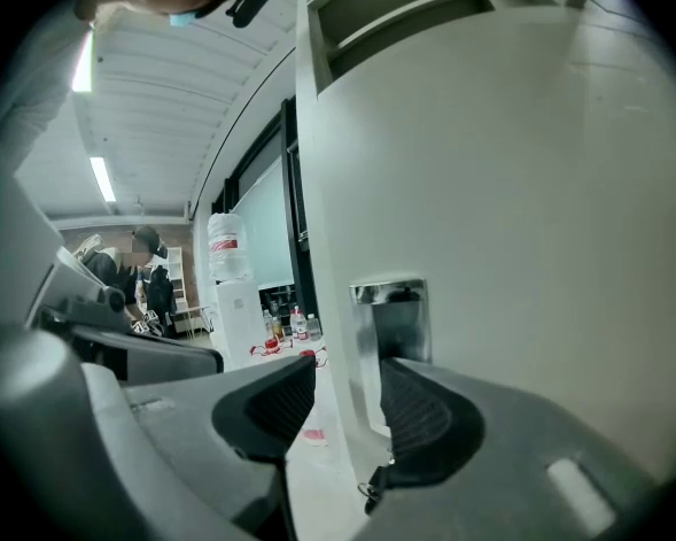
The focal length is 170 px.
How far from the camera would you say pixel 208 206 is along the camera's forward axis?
296.1 centimetres

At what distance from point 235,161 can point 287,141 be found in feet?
4.556

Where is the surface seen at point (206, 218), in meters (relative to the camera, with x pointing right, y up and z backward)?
(-2.618, 1.009, -2.926)

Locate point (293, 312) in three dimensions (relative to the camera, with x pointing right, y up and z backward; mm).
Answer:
(-311, -294, -1170)

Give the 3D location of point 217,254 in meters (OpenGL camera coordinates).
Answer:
(-0.787, 0.103, -1.015)

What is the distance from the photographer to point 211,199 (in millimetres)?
2856

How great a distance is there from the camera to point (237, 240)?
107.8cm

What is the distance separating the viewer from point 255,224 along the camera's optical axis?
6.224ft

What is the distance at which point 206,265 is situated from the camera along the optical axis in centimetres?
286.7

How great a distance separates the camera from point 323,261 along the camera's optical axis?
0.429 feet

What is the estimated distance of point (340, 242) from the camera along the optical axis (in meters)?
0.119

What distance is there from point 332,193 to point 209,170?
10.493ft

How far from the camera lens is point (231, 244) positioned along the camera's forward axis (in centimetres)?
104.8

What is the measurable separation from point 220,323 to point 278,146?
5.936ft

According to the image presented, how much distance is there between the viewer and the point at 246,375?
0.064 metres

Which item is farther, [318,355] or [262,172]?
[262,172]

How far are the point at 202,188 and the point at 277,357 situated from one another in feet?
10.737

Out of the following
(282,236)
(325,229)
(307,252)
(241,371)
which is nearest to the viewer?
(241,371)

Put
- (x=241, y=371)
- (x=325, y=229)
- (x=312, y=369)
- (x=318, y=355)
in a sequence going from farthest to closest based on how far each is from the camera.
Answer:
(x=318, y=355) > (x=325, y=229) > (x=312, y=369) > (x=241, y=371)

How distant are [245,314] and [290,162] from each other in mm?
1204

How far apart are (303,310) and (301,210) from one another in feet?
2.482

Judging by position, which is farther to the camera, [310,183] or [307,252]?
[307,252]

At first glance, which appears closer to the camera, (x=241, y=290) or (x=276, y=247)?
(x=241, y=290)
